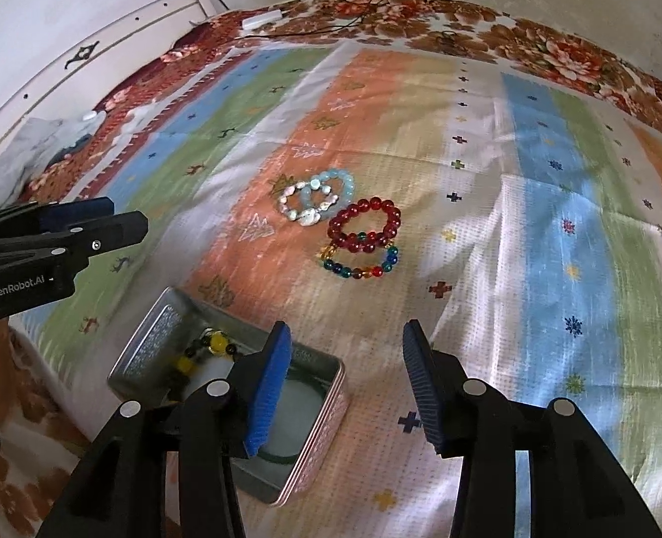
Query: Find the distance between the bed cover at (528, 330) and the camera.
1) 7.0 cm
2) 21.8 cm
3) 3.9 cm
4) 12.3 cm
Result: 2
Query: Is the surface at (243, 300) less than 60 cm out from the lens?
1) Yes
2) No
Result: 1
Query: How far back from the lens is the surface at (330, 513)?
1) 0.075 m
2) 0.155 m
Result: 2
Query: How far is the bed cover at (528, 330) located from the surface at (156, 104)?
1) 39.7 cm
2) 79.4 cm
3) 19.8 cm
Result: 2
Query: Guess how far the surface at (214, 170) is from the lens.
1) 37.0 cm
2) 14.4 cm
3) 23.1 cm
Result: 1
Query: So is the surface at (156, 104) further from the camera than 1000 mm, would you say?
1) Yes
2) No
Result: 2
